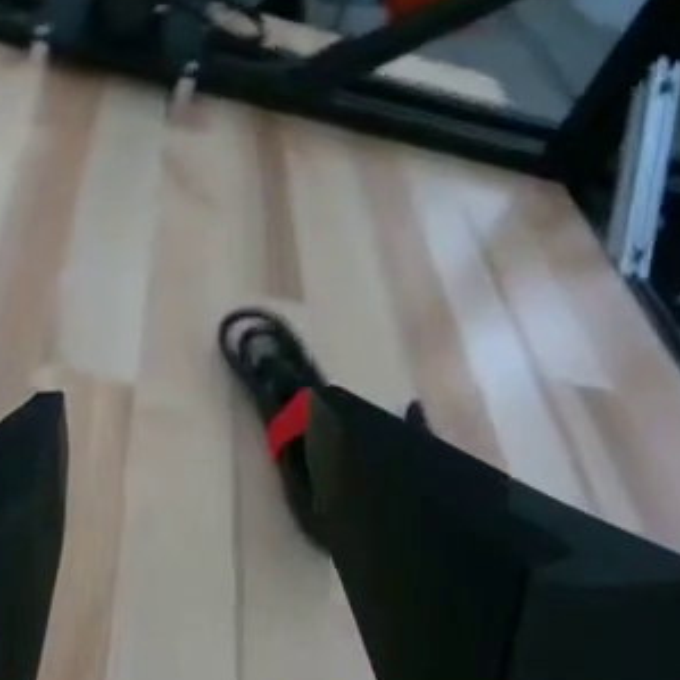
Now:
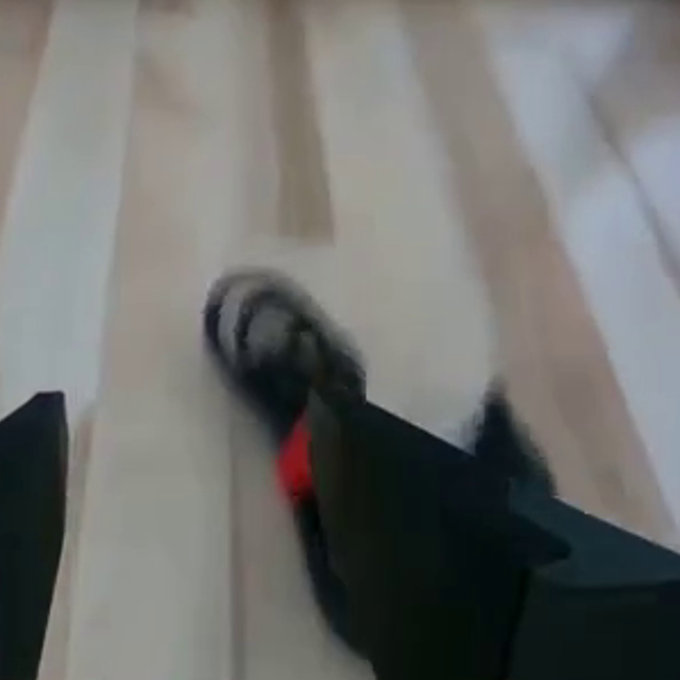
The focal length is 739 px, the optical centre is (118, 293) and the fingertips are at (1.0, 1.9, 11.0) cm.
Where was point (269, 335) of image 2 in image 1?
[265, 349]
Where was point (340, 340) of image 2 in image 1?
[313, 363]
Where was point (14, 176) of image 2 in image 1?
[73, 219]
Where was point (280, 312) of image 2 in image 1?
[273, 336]
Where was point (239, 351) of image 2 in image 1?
[242, 358]
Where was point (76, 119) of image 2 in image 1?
[118, 189]
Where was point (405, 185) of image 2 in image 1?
[354, 275]
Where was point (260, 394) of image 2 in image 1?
[253, 387]
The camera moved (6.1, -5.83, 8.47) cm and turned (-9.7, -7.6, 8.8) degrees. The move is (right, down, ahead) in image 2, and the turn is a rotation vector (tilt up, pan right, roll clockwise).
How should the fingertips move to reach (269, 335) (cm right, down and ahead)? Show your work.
In image 1: (265, 349)
Lens distortion: small
Without the rotation = (265, 349) rotated by (9.7, 7.6, -8.8) degrees = (368, 192)
Shift in y = 192 − 335 = -143 px
Pixels from centre = 192 − 293 = -101 px
Depth = (focal length × move down − pixels from centre × move ahead) / shift = (739 × (-5.83) − (-101) × 8.47) / (-143) = (-4308.37 − (-855.47)) / (-143) = -3452.9 / (-143) = 24.1 cm
Right of the camera = (x − centre x) × depth / focal length = (269 − 118) × 24.1 / 739 = 4.9 cm
Down from the camera = (y − centre y) × depth / focal length = (335 − 293) × 24.1 / 739 = 1.4 cm
Offset = (right, down, depth) − fingertips = (4.9, 1.4, 24.1) − (1.0, 1.9, 11.0) = (3.9, -0.5, 13.1) cm
Between the fingers? no
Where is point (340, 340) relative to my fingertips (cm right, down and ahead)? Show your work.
In image 1: (313, 363)
Lens distortion: small
Without the rotation = (313, 363) rotated by (9.7, 7.6, -8.8) degrees = (422, 198)
Shift in y = 198 − 340 = -142 px
Pixels from centre = 198 − 293 = -95 px
Depth = (focal length × move down − pixels from centre × move ahead) / shift = (739 × (-5.83) − (-95) × 8.47) / (-142) = (-4308.37 − (-804.65)) / (-142) = -3503.72 / (-142) = 24.7 cm
Right of the camera = (x − centre x) × depth / focal length = (340 − 118) × 24.7 / 739 = 7.4 cm
Down from the camera = (y − centre y) × depth / focal length = (340 − 293) × 24.7 / 739 = 1.6 cm
Offset = (right, down, depth) − fingertips = (7.4, 1.6, 24.7) − (1.0, 1.9, 11.0) = (6.4, -0.3, 13.7) cm
Between the fingers? no
